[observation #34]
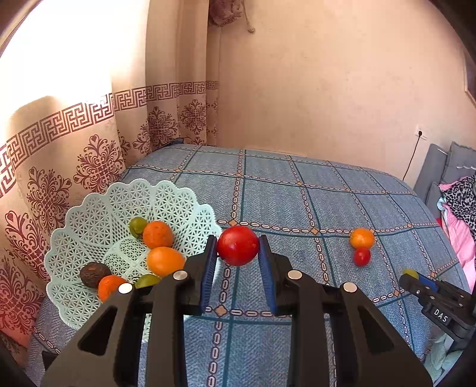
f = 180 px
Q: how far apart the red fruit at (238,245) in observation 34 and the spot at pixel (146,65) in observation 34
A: 53.3 cm
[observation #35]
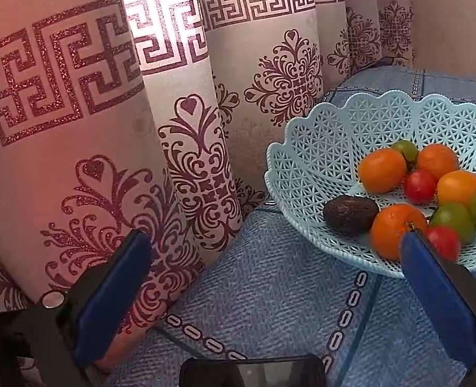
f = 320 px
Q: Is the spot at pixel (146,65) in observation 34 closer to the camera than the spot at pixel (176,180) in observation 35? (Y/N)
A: N
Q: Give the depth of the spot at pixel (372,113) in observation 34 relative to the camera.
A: 83.6 cm
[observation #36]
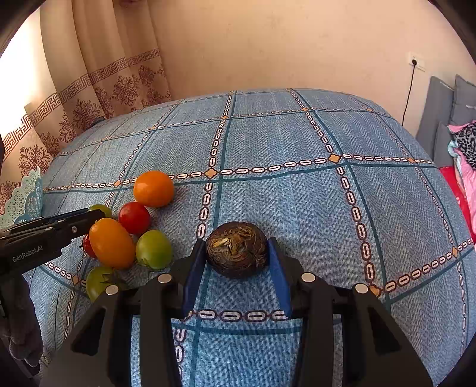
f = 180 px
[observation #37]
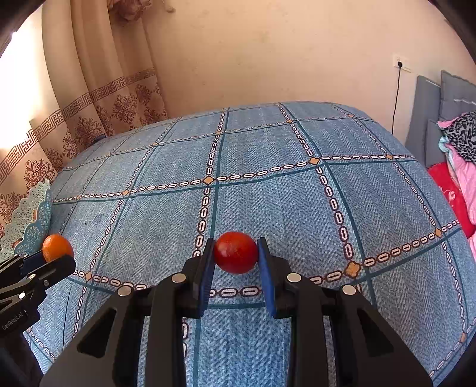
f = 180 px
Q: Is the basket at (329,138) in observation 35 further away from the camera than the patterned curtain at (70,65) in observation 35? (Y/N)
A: Y
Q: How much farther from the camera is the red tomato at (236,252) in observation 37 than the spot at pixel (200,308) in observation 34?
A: 4.3 cm
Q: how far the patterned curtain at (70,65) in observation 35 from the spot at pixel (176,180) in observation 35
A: 12.7 cm
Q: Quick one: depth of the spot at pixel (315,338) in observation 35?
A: 16.8 cm
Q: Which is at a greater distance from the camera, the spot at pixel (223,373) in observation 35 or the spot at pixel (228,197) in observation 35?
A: The spot at pixel (228,197) in observation 35
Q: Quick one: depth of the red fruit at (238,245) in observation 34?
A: 11.2 cm
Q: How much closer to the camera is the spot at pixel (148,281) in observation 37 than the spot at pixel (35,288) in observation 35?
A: 2.1 cm
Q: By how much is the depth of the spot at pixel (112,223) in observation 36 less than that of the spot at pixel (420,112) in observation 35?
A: 14.9 cm
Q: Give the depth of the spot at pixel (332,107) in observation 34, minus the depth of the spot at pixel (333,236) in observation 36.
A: 76.5 cm
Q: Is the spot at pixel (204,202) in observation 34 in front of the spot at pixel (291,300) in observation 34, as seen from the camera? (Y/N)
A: N
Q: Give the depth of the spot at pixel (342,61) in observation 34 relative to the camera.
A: 71.0 cm
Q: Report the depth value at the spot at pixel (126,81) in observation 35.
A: 13.6 cm
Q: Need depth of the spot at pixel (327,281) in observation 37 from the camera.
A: 11.0 cm
